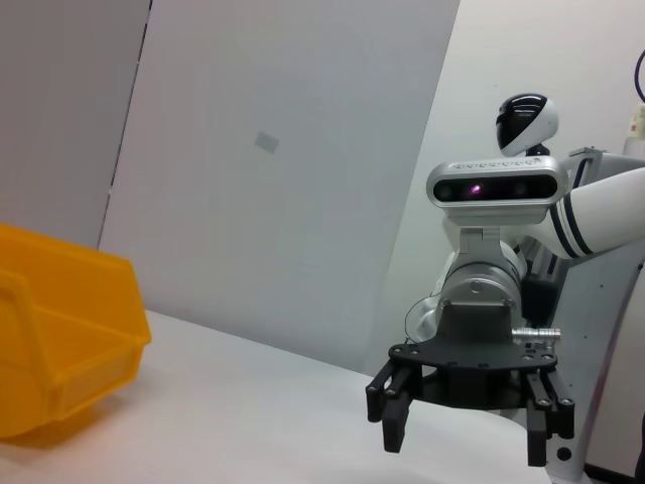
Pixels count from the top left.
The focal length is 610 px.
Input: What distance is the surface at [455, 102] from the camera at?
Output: 2.27 m
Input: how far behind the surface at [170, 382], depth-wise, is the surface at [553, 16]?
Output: 1.60 m
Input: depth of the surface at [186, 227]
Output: 0.84 m
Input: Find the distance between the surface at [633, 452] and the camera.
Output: 2.27 m
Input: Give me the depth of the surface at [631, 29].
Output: 2.21 m
